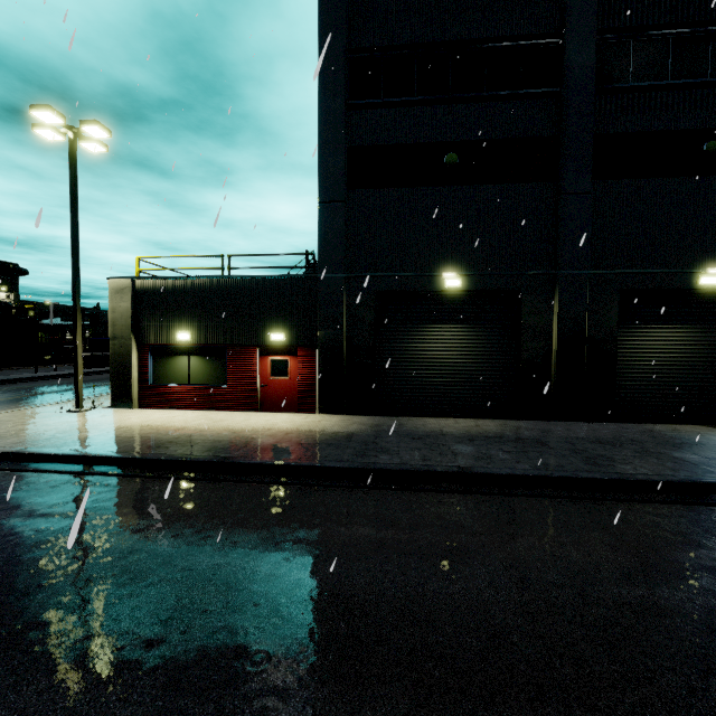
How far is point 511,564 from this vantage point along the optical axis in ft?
15.0

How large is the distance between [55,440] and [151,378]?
4.70 meters

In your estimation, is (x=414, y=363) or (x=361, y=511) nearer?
(x=361, y=511)

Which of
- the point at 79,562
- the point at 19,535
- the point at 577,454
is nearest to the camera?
the point at 79,562

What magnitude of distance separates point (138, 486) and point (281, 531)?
11.6 feet

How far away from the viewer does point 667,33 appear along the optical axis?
11.3m

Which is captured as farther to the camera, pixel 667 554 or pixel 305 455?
pixel 305 455

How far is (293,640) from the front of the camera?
11.1 feet

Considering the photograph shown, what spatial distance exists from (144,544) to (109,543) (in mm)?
510

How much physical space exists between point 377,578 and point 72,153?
1635 centimetres

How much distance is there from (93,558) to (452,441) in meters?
7.55

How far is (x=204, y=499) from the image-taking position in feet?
21.0

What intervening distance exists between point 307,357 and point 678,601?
10821mm

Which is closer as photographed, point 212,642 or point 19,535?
point 212,642

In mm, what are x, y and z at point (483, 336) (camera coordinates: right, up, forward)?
(4425, 767, 12586)

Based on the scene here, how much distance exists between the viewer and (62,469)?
7.64 metres

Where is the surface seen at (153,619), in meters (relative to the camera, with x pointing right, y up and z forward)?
(-2.07, -2.64, 3.62)

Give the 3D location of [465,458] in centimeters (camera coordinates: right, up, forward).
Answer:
(240, -223, 797)

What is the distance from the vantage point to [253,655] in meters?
3.21

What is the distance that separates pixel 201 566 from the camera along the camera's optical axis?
4.48m

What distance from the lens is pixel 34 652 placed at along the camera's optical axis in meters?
3.22

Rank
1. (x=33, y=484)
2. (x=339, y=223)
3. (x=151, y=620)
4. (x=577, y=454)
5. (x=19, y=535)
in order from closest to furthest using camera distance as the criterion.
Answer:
(x=151, y=620) < (x=19, y=535) < (x=33, y=484) < (x=577, y=454) < (x=339, y=223)

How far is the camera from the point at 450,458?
7965mm
